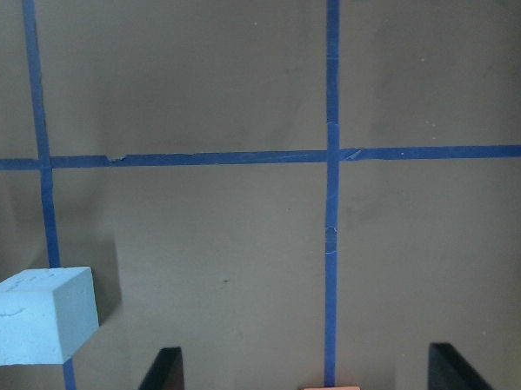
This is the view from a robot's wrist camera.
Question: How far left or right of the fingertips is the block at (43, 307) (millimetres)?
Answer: left 180 mm

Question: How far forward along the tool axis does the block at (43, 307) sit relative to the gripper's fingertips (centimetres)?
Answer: 13.2 cm

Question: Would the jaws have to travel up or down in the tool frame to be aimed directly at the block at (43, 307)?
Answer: down

